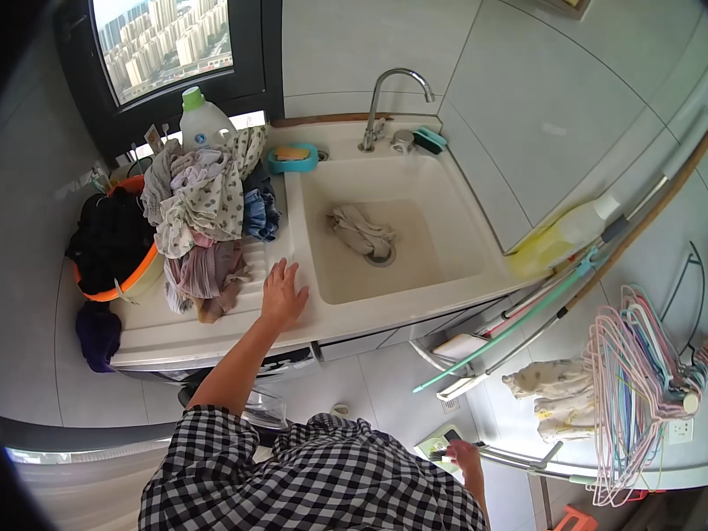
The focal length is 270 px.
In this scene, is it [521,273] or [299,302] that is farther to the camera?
[521,273]

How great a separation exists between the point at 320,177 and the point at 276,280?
424mm

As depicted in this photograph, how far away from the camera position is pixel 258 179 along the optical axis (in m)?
0.625

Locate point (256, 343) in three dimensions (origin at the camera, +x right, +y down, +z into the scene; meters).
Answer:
(-0.164, 0.129, 0.420)

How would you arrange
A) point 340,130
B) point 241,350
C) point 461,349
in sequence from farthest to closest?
point 461,349 > point 340,130 > point 241,350

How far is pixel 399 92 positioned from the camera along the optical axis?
69.9 cm

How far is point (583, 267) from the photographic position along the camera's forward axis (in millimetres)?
495

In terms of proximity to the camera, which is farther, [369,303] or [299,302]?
[369,303]

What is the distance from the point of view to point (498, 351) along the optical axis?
3.084 ft

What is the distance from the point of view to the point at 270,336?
17.63 inches

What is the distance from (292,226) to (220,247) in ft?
0.624

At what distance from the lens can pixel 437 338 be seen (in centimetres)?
135.3

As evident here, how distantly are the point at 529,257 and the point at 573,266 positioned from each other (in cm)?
14.9

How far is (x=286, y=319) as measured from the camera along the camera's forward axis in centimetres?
47.8

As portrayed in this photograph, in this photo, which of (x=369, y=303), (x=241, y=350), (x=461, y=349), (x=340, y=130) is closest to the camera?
(x=241, y=350)

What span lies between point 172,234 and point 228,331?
23.5cm

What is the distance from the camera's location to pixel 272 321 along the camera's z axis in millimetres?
459

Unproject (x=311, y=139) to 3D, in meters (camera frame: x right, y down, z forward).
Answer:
(-0.134, -0.376, 0.752)

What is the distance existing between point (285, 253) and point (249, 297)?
129 mm

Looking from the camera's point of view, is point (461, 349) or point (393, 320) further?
point (461, 349)

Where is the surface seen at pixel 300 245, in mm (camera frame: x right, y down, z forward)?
(-123, -46, 621)

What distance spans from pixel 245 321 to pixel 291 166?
433mm

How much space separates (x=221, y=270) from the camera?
51.6 centimetres
